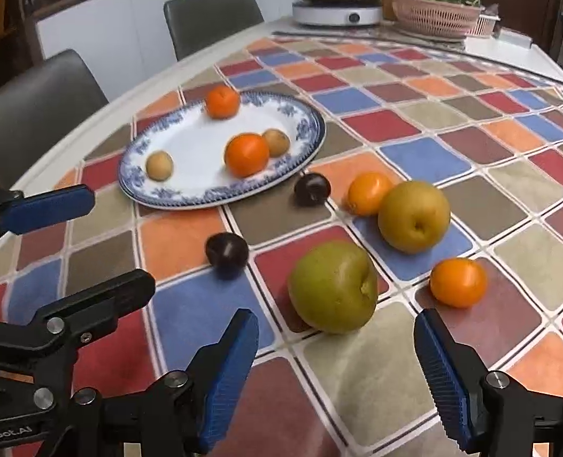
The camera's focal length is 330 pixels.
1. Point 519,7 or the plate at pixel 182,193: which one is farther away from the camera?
Point 519,7.
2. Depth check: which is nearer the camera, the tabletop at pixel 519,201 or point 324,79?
The tabletop at pixel 519,201.
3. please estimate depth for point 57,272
Approximately 23.8cm.
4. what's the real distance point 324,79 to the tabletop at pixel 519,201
Approximately 32.7cm.
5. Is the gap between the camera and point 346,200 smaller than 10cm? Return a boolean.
False
